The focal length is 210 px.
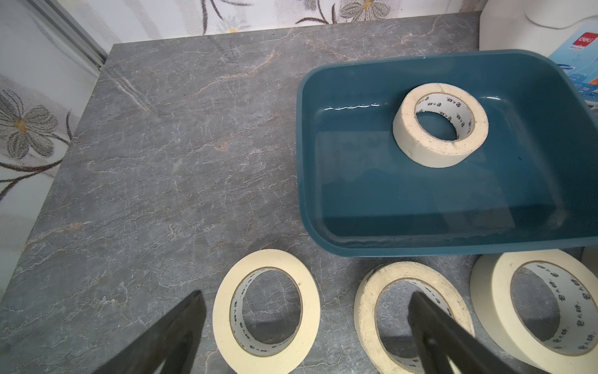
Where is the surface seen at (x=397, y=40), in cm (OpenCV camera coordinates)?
(18.3, -26.6, 41.0)

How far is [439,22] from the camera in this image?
16.54 inches

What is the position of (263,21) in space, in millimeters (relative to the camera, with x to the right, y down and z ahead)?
(-86, -321, 437)

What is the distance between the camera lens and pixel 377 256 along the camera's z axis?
20.1 centimetres

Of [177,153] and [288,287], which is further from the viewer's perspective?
[177,153]

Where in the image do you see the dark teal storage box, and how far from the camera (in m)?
(404, 201), 0.288 m

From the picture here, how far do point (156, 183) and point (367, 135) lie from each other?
1.104 ft

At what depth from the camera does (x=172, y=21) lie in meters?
0.429

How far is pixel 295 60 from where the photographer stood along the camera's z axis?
406 millimetres

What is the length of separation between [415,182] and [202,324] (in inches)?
11.53

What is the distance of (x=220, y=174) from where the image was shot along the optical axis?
0.326 meters

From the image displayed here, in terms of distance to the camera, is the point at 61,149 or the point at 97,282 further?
the point at 61,149

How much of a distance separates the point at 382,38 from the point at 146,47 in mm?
493

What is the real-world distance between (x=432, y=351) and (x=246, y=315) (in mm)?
230

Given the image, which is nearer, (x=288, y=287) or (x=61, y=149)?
(x=288, y=287)

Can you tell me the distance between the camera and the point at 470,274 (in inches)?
10.02

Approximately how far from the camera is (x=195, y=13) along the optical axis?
16.54 inches

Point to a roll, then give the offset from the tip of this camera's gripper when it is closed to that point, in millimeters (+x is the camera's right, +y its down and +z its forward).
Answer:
(265,307), offset (-47, 90, 160)

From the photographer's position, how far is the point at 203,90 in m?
0.392
